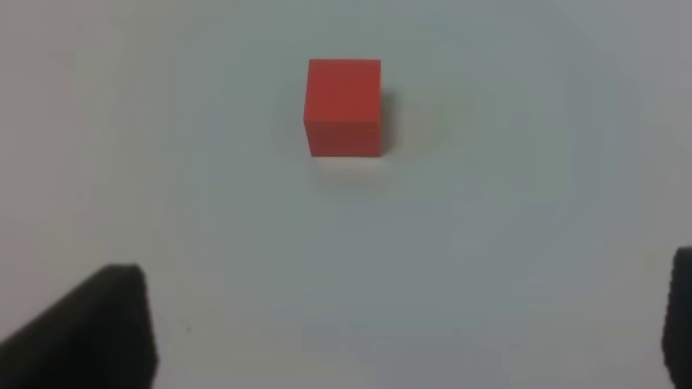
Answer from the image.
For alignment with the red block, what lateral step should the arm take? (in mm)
Left 13 mm
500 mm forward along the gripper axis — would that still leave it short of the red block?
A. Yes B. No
B. No
